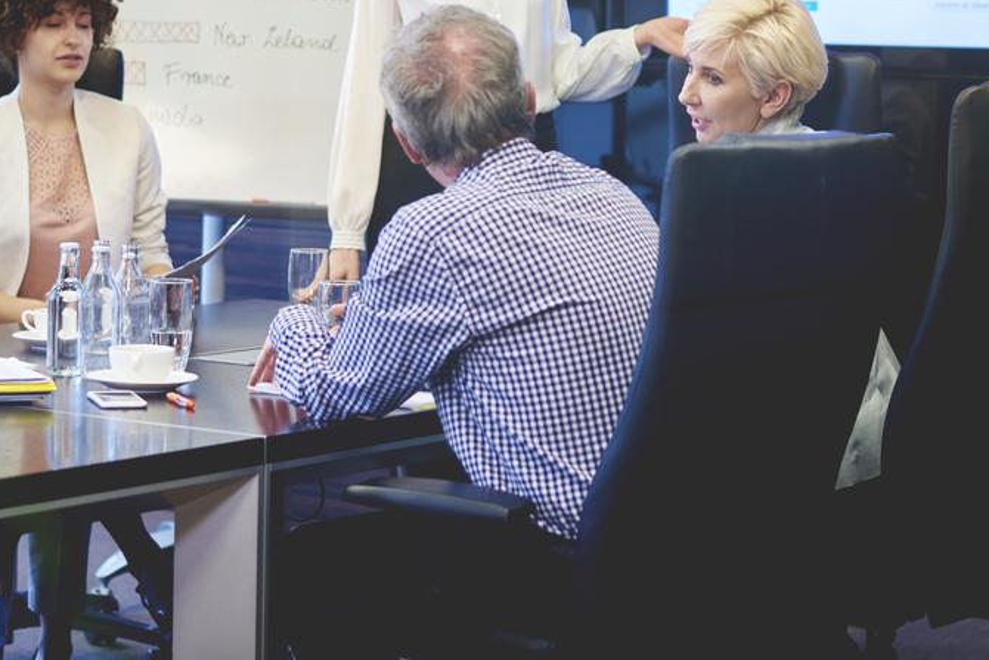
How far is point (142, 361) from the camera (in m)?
2.100
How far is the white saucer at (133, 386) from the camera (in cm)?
209.8
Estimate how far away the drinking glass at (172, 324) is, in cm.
222.1
